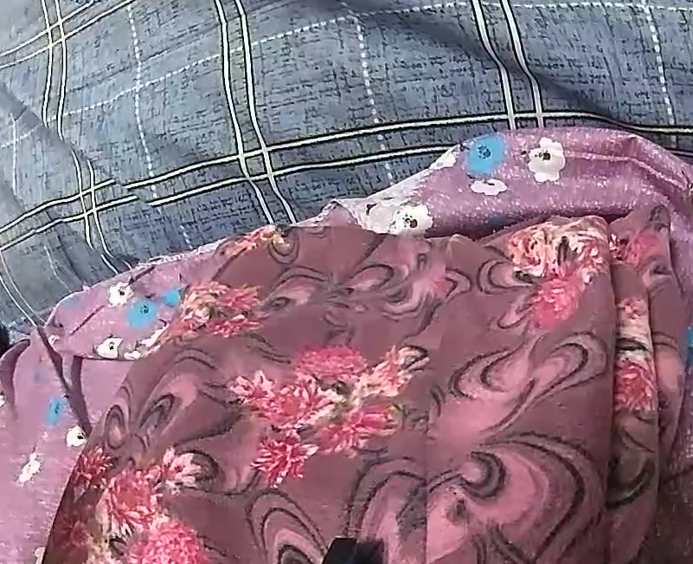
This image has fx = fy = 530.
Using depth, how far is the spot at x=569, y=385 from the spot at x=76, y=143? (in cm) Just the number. 36.3
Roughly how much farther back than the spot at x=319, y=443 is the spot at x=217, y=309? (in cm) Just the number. 6.7
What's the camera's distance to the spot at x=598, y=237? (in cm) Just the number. 17.5
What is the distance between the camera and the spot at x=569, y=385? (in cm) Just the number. 11.9
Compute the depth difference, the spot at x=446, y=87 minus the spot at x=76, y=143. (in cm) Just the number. -8.3
